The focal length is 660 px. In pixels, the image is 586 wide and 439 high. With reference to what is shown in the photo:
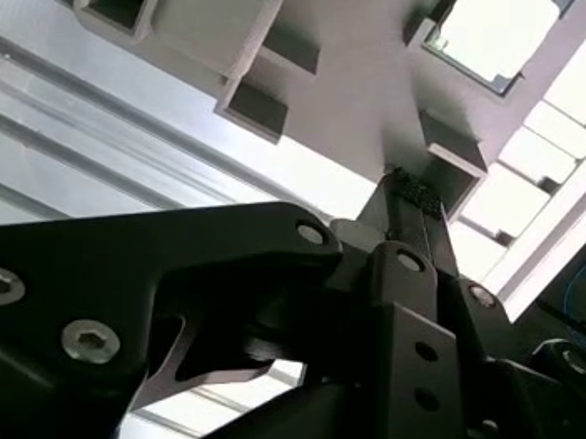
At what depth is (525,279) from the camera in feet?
1.263

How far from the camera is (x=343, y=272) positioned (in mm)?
122

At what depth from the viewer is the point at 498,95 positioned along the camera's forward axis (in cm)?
31.7

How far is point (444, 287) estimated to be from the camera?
5.31 inches

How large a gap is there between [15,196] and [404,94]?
223 mm

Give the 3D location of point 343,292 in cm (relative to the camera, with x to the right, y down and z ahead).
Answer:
(0.9, 1.3, 11.6)

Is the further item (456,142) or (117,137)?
(117,137)

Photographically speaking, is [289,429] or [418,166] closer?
[289,429]

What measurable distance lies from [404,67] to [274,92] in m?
0.066

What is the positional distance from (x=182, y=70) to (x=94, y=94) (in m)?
0.050

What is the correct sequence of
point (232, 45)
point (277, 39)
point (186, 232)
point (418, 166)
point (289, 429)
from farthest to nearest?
point (418, 166), point (277, 39), point (232, 45), point (186, 232), point (289, 429)

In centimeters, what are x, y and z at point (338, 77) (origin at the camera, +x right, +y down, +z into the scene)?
(2.3, -7.0, 33.1)

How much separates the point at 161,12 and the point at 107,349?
0.422ft

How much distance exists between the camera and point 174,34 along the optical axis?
0.611 feet

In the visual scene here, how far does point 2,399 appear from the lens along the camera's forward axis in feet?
0.247

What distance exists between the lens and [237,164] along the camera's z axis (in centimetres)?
36.5

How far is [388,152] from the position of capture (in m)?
0.348

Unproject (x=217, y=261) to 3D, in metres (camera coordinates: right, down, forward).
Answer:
(-0.011, 0.006, 0.102)

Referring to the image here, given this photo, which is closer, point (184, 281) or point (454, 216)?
point (184, 281)

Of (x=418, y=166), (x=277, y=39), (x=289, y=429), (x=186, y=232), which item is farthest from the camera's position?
(x=418, y=166)

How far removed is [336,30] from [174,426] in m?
0.296

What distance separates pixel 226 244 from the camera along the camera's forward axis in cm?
10.6
